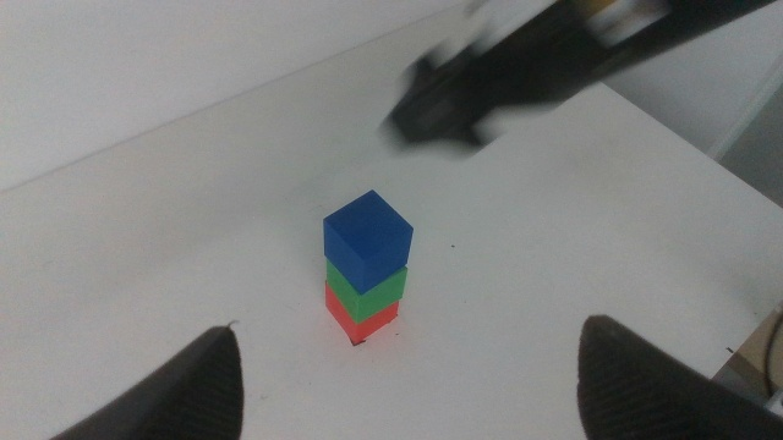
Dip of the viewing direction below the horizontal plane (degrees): 54 deg
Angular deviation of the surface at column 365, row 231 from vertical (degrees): 85 deg
